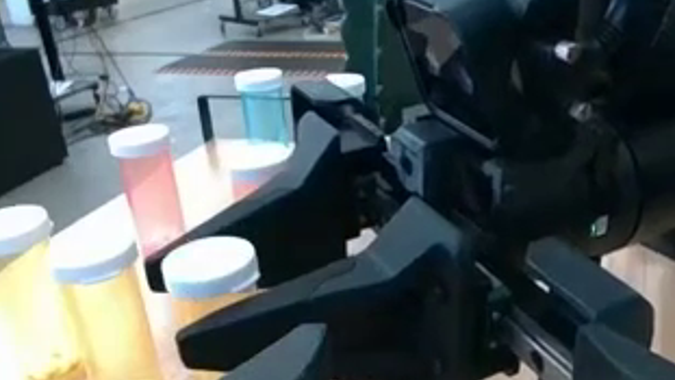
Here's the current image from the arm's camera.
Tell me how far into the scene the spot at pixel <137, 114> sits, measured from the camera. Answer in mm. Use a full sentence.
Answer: From where the picture was taken, the spot at pixel <137, 114> is about 3940 mm away.
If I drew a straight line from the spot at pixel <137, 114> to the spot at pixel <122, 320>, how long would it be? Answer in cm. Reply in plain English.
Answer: Straight-line distance, the spot at pixel <137, 114> to the spot at pixel <122, 320>: 388 cm.
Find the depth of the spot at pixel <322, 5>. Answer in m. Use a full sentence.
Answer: The range from the camera to the spot at pixel <322, 5> is 5.66 m.
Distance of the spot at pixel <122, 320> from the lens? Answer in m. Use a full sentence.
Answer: The distance between the lens and the spot at pixel <122, 320> is 0.22 m.
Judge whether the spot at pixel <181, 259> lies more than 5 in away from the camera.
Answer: Yes.
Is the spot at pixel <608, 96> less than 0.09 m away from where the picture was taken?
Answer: No.
